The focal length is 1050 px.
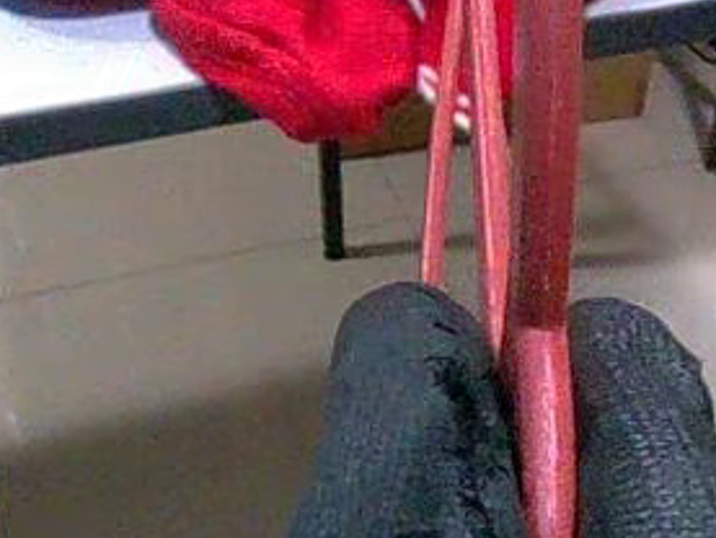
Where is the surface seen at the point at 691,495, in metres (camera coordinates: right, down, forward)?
(0.020, 0.014, 0.063)

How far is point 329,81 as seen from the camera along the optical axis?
286 millimetres

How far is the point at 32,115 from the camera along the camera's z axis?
28.8cm

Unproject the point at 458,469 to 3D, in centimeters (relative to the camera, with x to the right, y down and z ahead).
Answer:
(0.6, 1.2, 6.4)

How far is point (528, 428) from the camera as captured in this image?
0.069 metres

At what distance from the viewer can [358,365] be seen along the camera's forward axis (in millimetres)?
77

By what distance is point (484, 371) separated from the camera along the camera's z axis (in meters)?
0.078

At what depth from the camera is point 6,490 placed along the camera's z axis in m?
1.013

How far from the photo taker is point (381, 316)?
0.267ft

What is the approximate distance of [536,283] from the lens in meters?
0.068

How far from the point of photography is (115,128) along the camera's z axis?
29.6 centimetres
